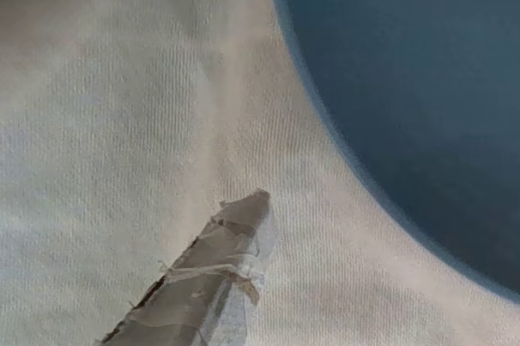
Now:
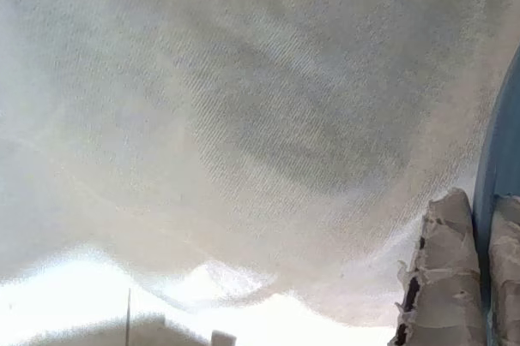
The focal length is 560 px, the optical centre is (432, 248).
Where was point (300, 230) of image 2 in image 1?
out of view
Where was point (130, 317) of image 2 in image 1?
out of view
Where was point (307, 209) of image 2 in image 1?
out of view
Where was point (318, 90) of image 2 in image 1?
[48, 243]
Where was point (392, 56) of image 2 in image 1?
[116, 173]
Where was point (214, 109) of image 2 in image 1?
out of view
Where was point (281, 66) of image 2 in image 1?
out of view
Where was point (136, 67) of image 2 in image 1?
out of view
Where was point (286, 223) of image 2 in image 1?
out of view
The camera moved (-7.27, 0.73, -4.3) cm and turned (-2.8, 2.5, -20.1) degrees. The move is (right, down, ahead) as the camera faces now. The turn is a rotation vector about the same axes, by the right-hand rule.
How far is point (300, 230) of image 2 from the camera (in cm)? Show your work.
In image 1: out of view, so can't triangulate
Depth by eye ≈ 23.0 cm
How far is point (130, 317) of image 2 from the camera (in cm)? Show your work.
In image 1: out of view, so can't triangulate
Depth by eye ≈ 61.0 cm
